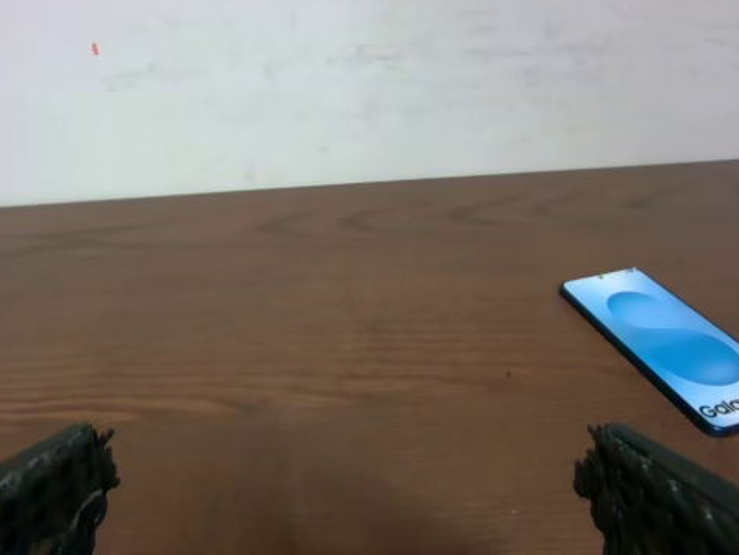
If the gripper moves 5 inches in the direction it points, is it still short of the phone at pixel (721, 383), or not?
Options: No | Yes
Answer: Yes
Which way is the phone at pixel (721, 383), left or right of the gripper jaws?
Options: right | left
Answer: right
